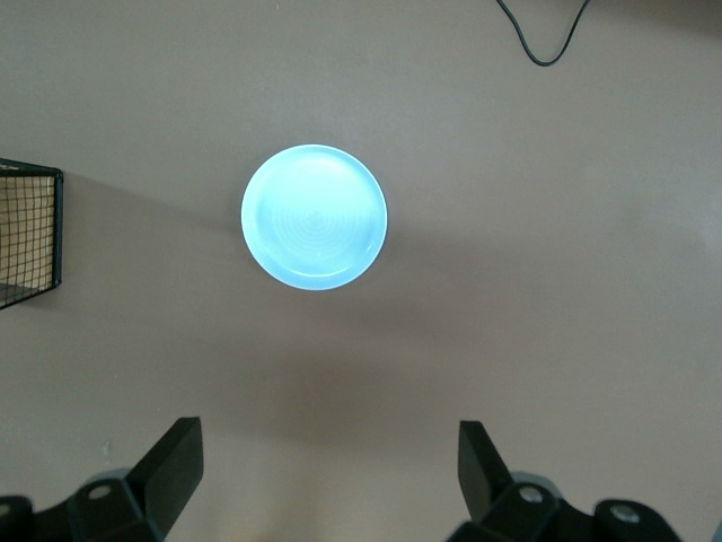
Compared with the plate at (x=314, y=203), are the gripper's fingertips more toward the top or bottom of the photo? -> bottom
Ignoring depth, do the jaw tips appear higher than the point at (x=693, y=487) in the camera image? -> yes
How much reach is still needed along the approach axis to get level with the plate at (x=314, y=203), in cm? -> 41.9
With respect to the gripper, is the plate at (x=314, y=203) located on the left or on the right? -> left
